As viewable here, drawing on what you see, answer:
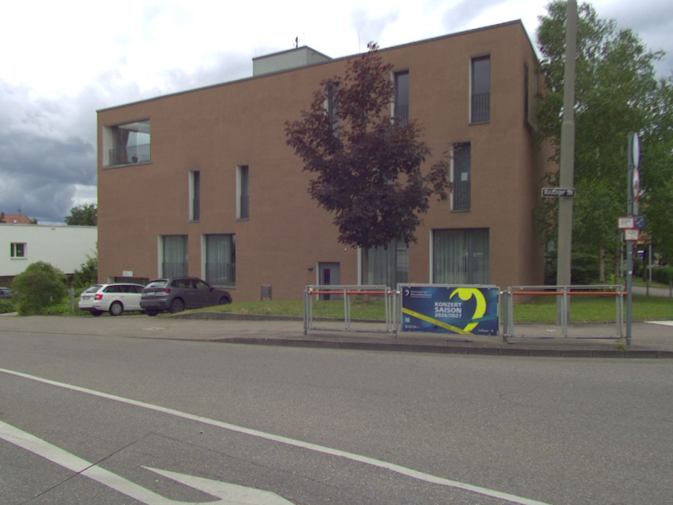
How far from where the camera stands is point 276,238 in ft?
80.8

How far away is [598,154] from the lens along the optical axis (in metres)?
22.2

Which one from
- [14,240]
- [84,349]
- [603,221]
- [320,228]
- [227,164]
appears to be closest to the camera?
[84,349]

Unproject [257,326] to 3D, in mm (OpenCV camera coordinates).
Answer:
(-2210, 2008, 14737)

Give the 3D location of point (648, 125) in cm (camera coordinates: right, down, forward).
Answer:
(1172, -464, 2142)

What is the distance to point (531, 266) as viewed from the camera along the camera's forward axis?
2249cm

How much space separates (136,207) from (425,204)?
18075 millimetres

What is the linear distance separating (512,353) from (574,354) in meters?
0.98

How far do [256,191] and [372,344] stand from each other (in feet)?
52.4

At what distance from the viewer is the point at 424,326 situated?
10.7 metres

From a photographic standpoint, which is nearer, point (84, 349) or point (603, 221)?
point (84, 349)

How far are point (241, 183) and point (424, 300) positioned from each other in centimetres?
1718

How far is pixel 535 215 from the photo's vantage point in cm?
2317

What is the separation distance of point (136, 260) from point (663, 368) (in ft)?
85.2

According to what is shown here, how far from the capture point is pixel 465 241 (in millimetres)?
21341

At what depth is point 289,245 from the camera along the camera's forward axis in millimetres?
24308

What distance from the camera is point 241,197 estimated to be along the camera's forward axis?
85.2 feet

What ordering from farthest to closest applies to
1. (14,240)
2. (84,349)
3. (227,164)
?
(14,240), (227,164), (84,349)

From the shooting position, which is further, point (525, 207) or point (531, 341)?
point (525, 207)

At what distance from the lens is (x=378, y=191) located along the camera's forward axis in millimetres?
15779

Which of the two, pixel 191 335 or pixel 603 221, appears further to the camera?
pixel 603 221

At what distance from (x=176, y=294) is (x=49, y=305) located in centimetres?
1232

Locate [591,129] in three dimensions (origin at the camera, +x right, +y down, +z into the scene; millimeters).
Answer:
(9164, -4310, 20323)
